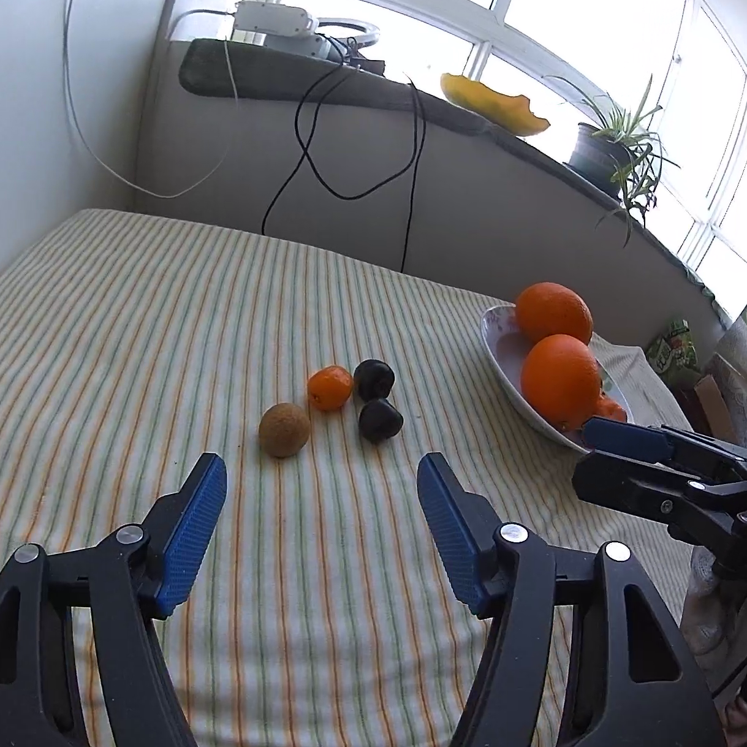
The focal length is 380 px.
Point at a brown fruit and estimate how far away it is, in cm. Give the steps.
Position in the image: (284, 426)
Edge pixels: (284, 402), (284, 456)
Apparent size = 456 - 402 = 54 px
True size ≈ 2.7 cm
Distance from the camera = focal length × true size / apparent size = 380 × 2.7 / 54 = 19.0 cm
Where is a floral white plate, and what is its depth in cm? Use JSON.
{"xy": [505, 343], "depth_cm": 30.3}
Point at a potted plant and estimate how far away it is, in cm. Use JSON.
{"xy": [611, 149], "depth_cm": 41.6}
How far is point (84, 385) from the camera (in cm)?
17.6
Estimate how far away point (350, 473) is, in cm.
18.7
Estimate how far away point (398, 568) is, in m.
0.152
